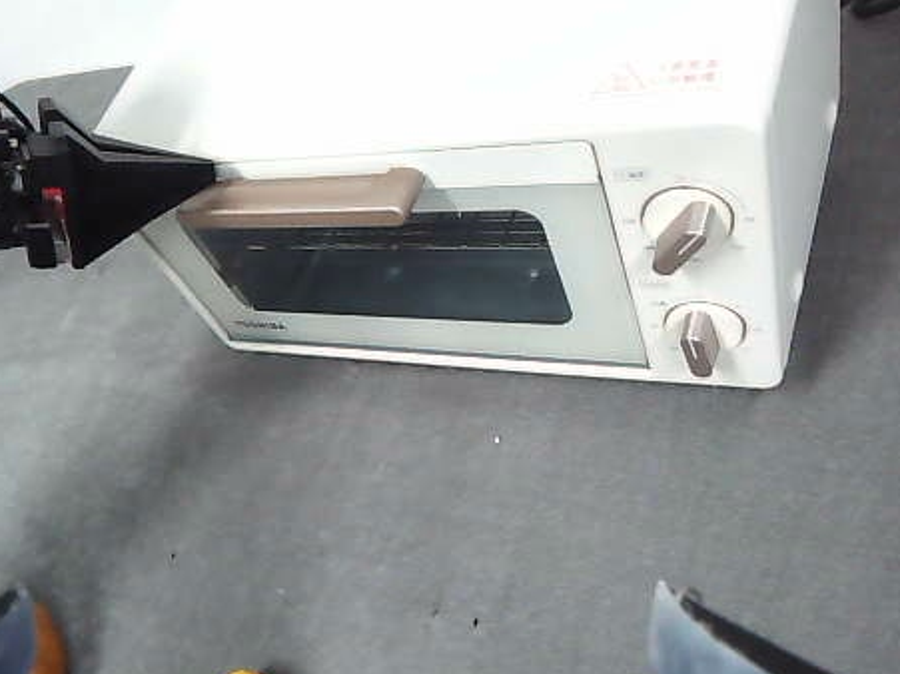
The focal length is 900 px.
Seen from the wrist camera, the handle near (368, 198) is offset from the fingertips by 0.007 meters right.
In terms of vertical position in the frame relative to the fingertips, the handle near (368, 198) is further up.
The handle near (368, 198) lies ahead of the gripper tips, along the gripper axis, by 0.308 meters.
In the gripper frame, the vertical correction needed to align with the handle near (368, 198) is 0.027 meters up.
